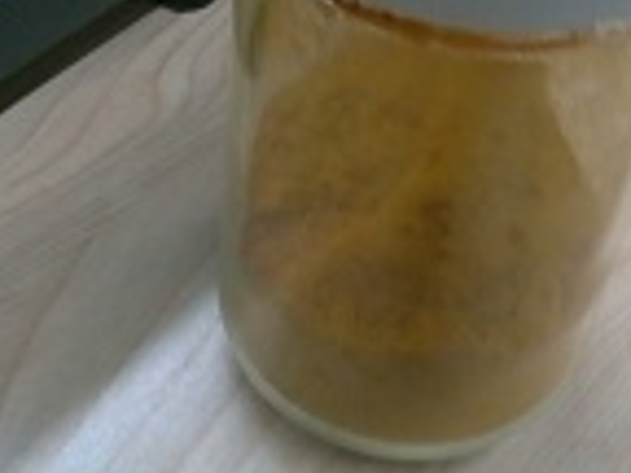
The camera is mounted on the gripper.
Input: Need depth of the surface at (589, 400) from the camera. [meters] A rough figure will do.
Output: 0.17 m
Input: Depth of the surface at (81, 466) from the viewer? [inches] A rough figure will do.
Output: 6 in
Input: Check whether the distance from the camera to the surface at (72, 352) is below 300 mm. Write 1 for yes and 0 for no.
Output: 1
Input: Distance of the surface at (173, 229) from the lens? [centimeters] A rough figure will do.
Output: 19 cm
